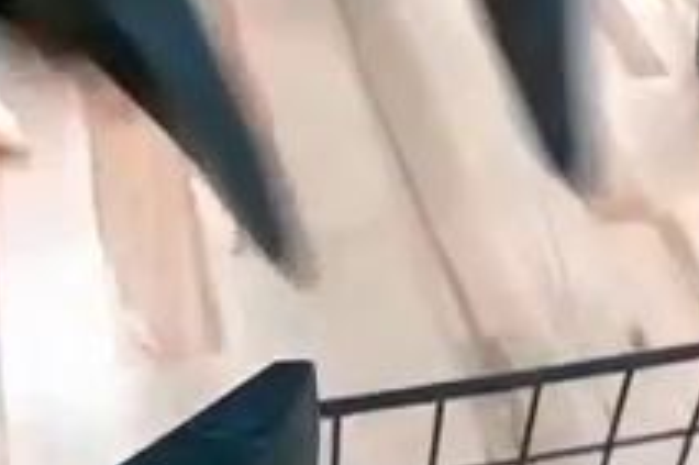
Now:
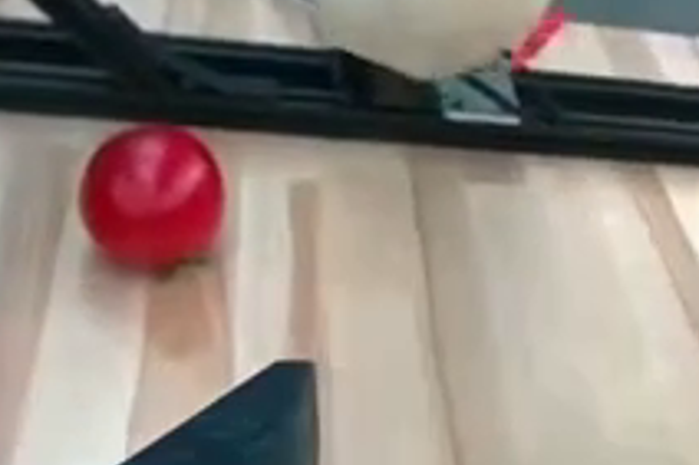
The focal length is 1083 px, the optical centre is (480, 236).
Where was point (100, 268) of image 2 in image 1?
[21, 51]
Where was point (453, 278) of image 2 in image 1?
[366, 8]
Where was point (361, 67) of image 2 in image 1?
out of view
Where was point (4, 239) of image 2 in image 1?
out of view
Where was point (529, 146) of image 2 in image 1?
out of view
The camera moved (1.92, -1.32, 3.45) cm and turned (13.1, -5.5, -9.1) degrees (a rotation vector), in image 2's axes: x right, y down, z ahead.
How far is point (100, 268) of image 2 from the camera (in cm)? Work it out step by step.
Same point in image 1: (21, 51)
Lens distortion: small
Corrected for the turn = (21, 51) rotated by (-13.1, 5.5, 9.1) degrees = (160, 243)
Disparity in x = 160 - 100 = 60 px
Pixels from centre = 160 - 480 = -320 px
Depth = (focal length × move right - pixels from centre × move ahead) / disparity = (1083 × 1.92 - (-320) × 3.45) / 60 = (2079.36 - (-1104)) / 60 = 3183.36 / 60 = 53.1 cm
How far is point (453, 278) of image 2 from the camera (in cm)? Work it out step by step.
Same point in image 1: (366, 8)
Lens distortion: small
Corrected for the turn = (366, 8) rotated by (-13.1, 5.5, 9.1) degrees = (489, 252)
Disparity in x = 489 - 453 = 36 px
Pixels from centre = 489 - 480 = 9 px
Depth = (focal length × move right - pixels from centre × move ahead) / disparity = (1083 × 1.92 - 9 × 3.45) / 36 = (2079.36 - 31.05) / 36 = 2048.31 / 36 = 56.9 cm
